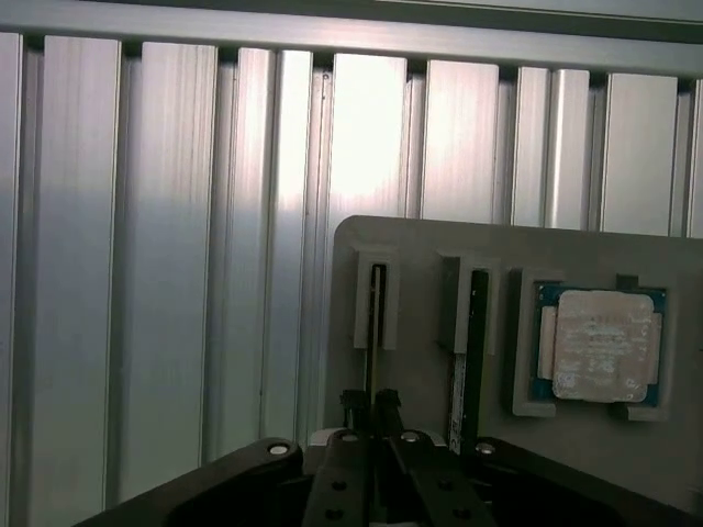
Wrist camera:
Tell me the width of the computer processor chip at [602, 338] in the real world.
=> about 0.037 m
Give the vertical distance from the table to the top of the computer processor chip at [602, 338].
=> about 0.023 m
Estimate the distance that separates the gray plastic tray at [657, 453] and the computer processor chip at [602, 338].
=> about 0.063 m
